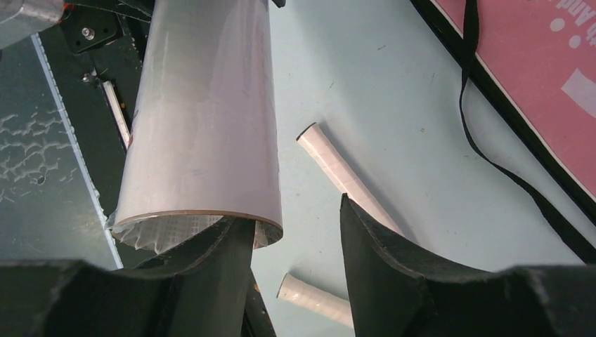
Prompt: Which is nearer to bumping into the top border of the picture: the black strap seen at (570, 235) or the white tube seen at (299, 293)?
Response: the black strap

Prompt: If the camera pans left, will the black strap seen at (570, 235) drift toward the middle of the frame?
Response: no

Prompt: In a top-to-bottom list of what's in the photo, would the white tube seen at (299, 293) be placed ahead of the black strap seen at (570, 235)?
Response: no

